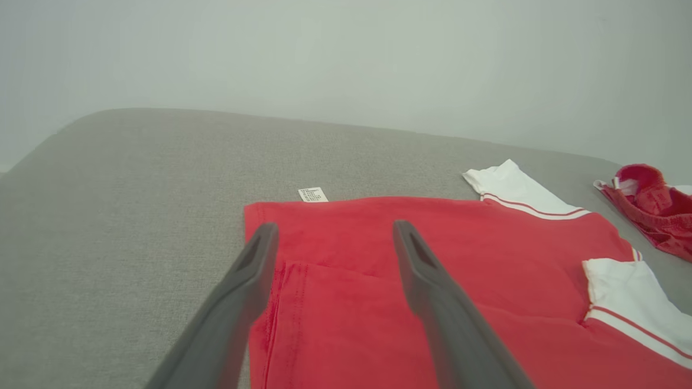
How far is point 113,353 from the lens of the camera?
0.17m

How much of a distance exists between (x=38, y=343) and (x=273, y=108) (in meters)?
0.55

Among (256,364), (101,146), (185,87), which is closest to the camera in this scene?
(256,364)

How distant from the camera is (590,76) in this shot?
640 mm

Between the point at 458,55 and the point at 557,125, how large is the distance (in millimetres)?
333

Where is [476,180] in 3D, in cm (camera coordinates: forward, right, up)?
(38.3, 17.2, 1.8)

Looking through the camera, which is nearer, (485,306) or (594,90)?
(485,306)

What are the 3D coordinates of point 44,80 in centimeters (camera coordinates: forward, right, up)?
(54.9, -60.9, 23.3)

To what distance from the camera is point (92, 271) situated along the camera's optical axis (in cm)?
20.6

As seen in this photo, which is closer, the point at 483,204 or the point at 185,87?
the point at 483,204

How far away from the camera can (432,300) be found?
7.2 cm

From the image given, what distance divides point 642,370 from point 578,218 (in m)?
0.18

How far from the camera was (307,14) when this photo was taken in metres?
0.53

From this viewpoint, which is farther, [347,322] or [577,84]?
[577,84]

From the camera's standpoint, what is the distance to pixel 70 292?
0.627ft

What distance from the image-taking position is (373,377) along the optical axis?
0.598 feet

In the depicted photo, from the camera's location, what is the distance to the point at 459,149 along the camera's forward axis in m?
0.47

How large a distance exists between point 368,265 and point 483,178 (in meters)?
0.23

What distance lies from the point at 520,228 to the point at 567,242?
58 mm

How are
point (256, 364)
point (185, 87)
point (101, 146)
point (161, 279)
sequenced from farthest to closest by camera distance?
point (185, 87) → point (101, 146) → point (161, 279) → point (256, 364)

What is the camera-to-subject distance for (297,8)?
521 millimetres

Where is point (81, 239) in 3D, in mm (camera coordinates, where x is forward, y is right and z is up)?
(225, -218, -36)
